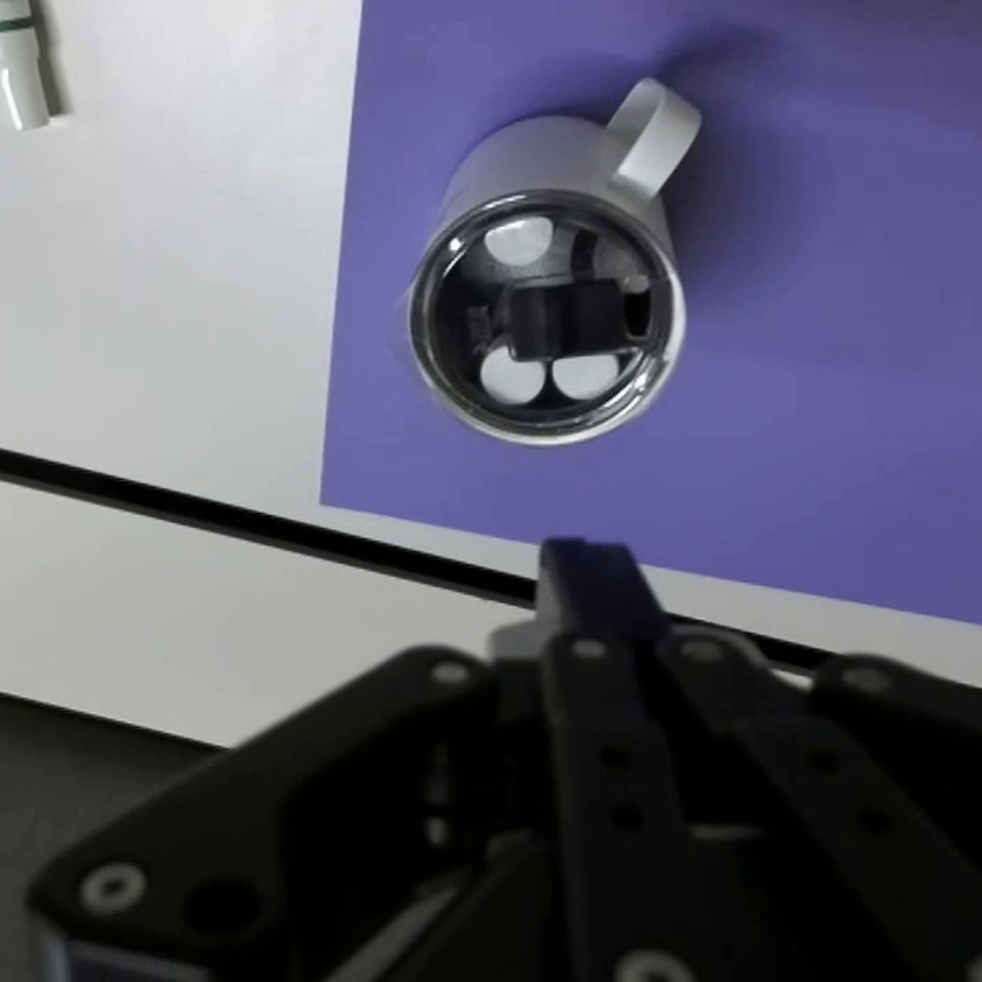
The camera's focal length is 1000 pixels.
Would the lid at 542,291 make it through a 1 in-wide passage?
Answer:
no
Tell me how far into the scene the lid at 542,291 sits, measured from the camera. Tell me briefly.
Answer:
The camera is separated from the lid at 542,291 by 12.1 in.
